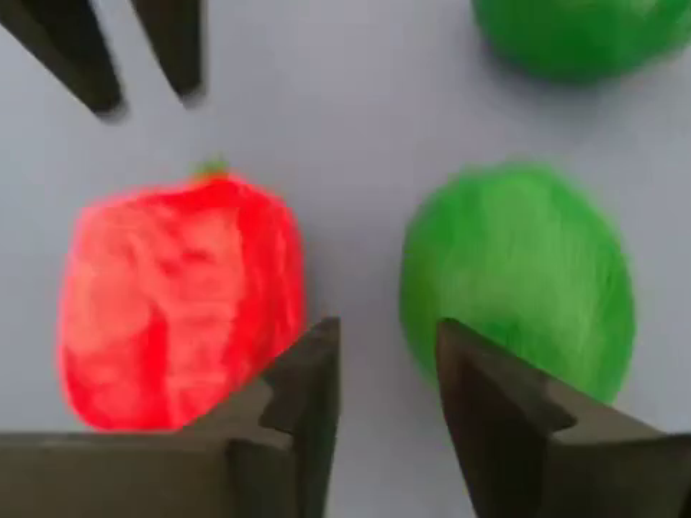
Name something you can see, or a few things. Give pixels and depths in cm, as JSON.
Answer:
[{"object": "red pepper", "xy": [179, 324], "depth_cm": 11.8}]

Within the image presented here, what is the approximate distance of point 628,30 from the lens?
164 mm

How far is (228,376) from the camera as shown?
0.12 m

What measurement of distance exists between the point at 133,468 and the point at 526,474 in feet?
0.18

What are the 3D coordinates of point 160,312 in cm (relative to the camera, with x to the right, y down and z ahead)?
(-4.7, 1.4, 11.9)

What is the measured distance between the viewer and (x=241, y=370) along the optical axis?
12.0 cm

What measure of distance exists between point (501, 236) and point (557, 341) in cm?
2.8

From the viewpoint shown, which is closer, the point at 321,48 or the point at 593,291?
the point at 593,291

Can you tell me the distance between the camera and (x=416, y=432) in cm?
16.0

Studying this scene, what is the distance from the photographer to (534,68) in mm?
189

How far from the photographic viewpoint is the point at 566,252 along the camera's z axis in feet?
0.36

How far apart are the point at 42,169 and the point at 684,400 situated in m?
0.28

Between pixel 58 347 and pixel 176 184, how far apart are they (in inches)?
3.30

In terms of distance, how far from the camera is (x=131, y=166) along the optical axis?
0.22 metres

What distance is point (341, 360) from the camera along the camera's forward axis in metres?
0.17

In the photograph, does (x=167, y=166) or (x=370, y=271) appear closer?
(x=370, y=271)

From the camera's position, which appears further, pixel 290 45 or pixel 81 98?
pixel 290 45

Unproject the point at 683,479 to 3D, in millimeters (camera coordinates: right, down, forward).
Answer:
(28, 19, 38)
